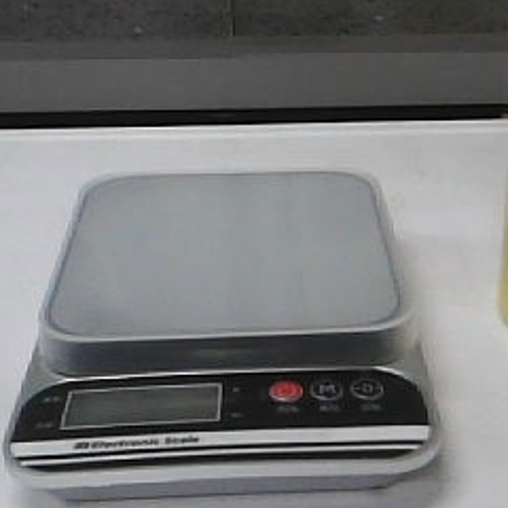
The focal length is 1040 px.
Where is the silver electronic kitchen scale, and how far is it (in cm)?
(227, 365), 37.8 cm
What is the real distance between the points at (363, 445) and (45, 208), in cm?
27.2
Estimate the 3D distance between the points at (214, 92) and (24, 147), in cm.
12.6
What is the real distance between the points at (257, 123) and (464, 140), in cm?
13.1
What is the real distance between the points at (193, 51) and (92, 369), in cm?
32.6
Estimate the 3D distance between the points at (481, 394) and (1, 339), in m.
0.200
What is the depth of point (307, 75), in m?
0.672
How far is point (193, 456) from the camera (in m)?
0.336
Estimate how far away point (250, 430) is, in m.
0.346
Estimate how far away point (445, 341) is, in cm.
43.3
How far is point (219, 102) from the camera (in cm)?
67.7
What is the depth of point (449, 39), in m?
0.659
